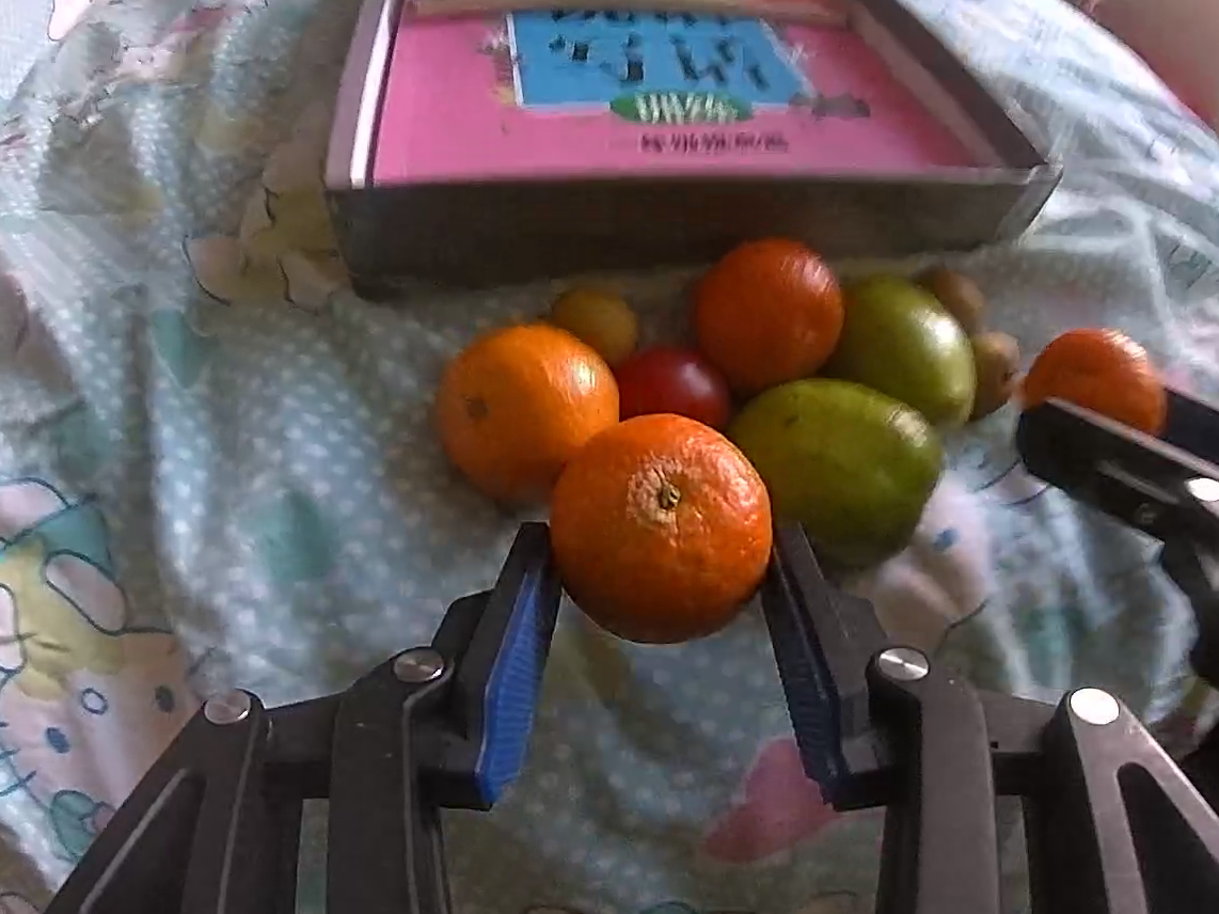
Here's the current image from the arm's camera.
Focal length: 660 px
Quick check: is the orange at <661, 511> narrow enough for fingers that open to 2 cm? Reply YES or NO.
NO.
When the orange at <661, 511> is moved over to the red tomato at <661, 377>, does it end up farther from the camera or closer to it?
Farther.
